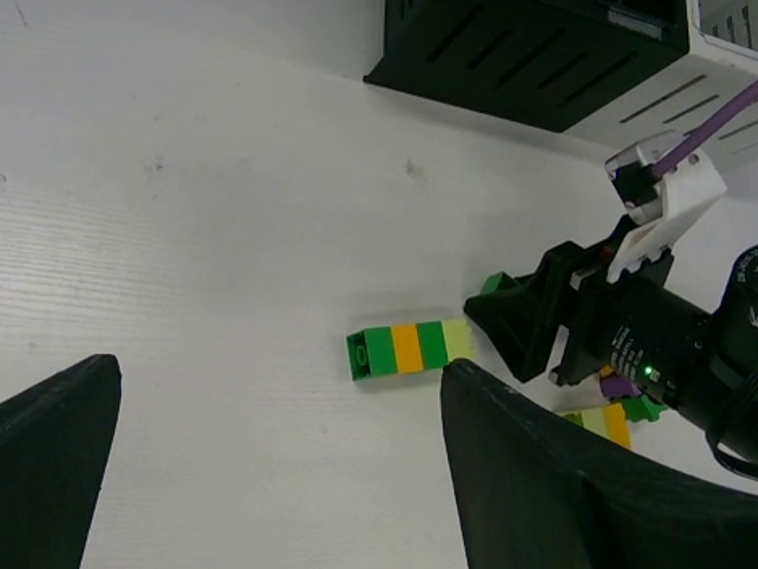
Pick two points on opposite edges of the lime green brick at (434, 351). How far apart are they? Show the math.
Actual size: about 3.0 cm
Opposite edges: (429, 323), (437, 368)
Apparent size = sqrt((437 - 429)^2 + (368 - 323)^2) = 46 px
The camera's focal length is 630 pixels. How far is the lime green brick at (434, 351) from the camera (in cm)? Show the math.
Depth = focal length * actual size / apparent size = 630 * 3.0 / 46 = 41.1 cm
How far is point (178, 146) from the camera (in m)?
0.43
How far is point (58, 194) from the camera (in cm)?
39.5
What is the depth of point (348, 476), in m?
0.42
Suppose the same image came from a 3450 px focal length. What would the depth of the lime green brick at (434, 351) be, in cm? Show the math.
Depth = focal length * actual size / apparent size = 3450 * 3.0 / 46 = 225.0 cm
